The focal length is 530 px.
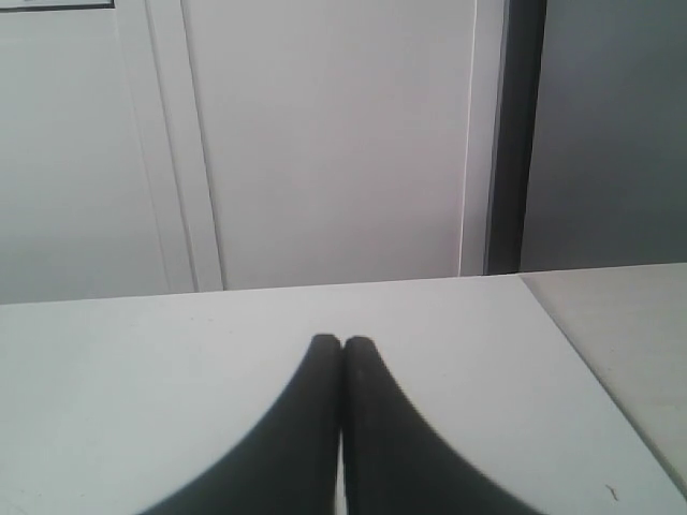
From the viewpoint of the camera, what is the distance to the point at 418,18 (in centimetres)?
95.3

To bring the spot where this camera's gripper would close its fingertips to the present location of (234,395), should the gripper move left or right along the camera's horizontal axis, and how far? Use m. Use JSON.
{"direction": "left", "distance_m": 0.109}

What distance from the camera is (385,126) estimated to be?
40.15 inches

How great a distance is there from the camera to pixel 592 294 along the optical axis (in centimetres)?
68.6

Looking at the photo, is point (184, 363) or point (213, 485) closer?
point (213, 485)

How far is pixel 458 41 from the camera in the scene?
3.181 feet

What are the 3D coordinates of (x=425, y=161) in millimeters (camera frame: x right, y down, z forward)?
(164, -147, 1051)

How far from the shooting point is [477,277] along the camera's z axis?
728 millimetres

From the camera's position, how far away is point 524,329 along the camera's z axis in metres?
0.613

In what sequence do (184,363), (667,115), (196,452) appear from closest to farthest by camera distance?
(196,452) → (184,363) → (667,115)

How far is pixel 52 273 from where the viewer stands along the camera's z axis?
1.096 m

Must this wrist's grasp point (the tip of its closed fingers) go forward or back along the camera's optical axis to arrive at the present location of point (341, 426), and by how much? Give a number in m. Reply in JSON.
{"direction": "back", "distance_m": 0.022}

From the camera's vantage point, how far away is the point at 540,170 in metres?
1.029

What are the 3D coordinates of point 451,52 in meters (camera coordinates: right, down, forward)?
(0.199, -0.337, 0.975)

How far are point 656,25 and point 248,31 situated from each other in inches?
27.67

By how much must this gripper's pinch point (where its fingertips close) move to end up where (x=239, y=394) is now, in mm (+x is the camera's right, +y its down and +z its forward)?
(-103, 128, 415)

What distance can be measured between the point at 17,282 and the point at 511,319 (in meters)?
0.988

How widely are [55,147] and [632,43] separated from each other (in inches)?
41.64

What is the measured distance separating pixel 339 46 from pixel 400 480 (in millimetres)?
973

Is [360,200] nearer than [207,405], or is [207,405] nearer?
[207,405]

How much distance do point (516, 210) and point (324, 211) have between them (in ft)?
1.270

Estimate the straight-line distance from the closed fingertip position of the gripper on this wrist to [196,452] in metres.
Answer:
0.404

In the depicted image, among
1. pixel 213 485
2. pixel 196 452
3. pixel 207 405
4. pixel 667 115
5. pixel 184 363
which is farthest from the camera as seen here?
pixel 667 115

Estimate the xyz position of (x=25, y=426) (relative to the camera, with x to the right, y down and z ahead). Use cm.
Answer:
(-30.2, 18.2, 50.8)

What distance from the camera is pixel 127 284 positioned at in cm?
111.4

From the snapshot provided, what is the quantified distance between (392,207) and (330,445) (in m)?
1.015

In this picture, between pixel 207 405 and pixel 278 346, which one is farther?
pixel 278 346
